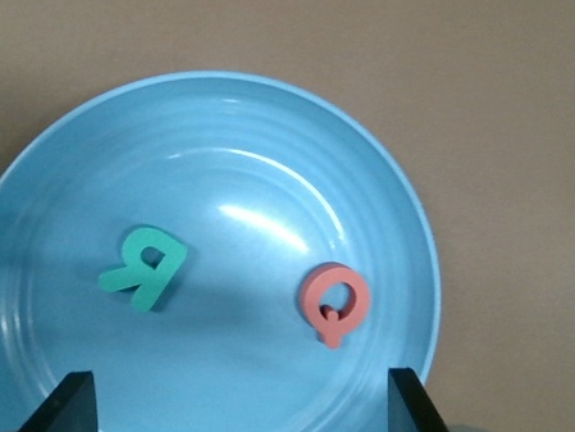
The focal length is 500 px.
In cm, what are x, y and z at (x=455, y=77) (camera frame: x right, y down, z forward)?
(8.2, -6.8, 24.1)

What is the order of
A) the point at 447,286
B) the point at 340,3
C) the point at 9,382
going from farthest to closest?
1. the point at 447,286
2. the point at 340,3
3. the point at 9,382

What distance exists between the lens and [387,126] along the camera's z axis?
0.777ft

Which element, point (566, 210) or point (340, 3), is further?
point (566, 210)

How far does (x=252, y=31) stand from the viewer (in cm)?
21.9

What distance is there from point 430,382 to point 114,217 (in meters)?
0.174

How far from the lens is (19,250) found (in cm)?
19.6

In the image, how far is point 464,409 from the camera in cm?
26.0

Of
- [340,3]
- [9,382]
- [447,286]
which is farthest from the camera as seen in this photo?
[447,286]

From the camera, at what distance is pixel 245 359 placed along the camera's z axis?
0.747ft

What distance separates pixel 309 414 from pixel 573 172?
0.182 metres

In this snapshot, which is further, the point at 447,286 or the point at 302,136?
the point at 447,286

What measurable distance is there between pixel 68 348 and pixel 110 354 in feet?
0.058

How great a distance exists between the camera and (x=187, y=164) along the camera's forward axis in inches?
8.42

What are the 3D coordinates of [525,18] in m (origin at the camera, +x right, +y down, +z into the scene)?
(0.120, -0.099, 0.246)

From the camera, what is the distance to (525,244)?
258 millimetres

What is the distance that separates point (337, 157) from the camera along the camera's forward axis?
0.219 meters

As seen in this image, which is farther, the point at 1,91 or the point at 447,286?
the point at 447,286

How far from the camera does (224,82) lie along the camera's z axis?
0.195 meters

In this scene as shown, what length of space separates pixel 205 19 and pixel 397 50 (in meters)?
0.091

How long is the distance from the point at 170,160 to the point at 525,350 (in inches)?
8.08

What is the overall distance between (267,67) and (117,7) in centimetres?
6.9

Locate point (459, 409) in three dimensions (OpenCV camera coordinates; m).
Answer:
(0.088, 0.099, 0.259)
